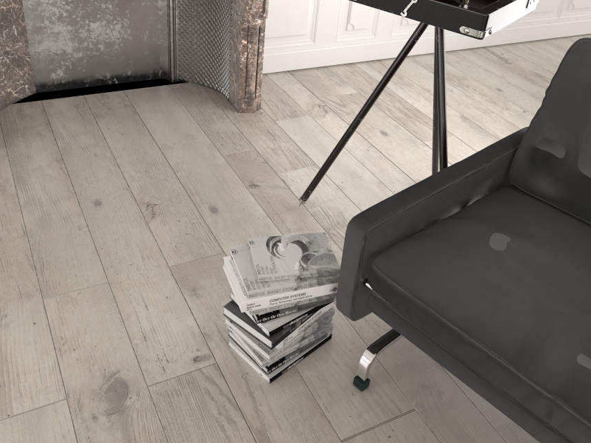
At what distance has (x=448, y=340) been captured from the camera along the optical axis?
1.46m

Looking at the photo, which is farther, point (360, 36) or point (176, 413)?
point (360, 36)

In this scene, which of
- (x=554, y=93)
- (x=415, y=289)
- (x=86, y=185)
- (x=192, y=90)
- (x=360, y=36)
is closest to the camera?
(x=415, y=289)

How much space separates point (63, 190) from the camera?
2.58 meters

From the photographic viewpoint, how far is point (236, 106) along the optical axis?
330cm

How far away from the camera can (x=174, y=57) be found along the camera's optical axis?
11.3 feet

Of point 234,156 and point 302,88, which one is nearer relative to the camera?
point 234,156

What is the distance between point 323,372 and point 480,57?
312 centimetres

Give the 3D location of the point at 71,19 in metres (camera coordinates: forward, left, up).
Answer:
(3.13, 1.17, 1.05)

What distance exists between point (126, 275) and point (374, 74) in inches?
91.0

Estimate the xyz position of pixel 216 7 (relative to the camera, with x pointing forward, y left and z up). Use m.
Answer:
(3.19, 0.42, 1.14)

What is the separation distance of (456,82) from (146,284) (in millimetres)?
2582

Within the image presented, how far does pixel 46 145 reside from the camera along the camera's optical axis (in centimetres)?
285

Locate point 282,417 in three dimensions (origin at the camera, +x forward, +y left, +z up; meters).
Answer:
(1.80, 0.04, -0.56)

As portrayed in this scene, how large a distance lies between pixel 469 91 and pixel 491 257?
243cm

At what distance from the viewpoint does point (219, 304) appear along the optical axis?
213 centimetres

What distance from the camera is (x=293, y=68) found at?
3788 mm

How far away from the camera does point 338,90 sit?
3633mm

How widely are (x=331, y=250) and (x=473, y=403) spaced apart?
2.08 ft

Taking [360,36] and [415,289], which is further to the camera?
[360,36]

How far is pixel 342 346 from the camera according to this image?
2032 millimetres

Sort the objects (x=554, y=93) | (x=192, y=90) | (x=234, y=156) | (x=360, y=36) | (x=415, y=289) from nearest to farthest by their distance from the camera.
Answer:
1. (x=415, y=289)
2. (x=554, y=93)
3. (x=234, y=156)
4. (x=192, y=90)
5. (x=360, y=36)

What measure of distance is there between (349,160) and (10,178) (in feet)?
5.04
